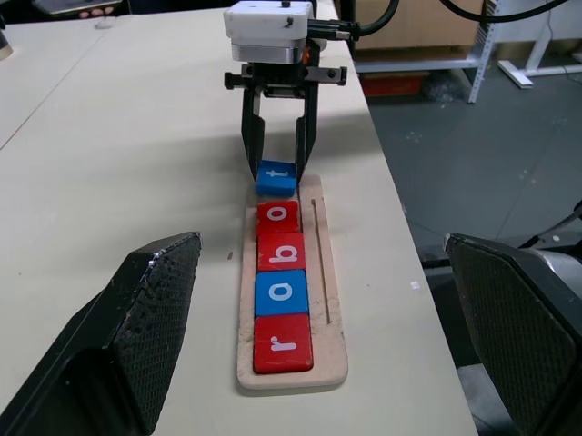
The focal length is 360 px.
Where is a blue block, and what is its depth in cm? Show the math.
Location: (279, 290)
Endpoints: (255, 294), (307, 290)
Span in the image = √((307 - 255)² + (294 - 290)²) = 52 px
Actual span ≈ 3.2 cm
Distance from the camera = focal length · actual span / span in the image = 360 · 3.2 / 52 = 22.2 cm
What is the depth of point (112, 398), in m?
0.061
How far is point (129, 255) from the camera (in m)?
0.076
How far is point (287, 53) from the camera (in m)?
0.211
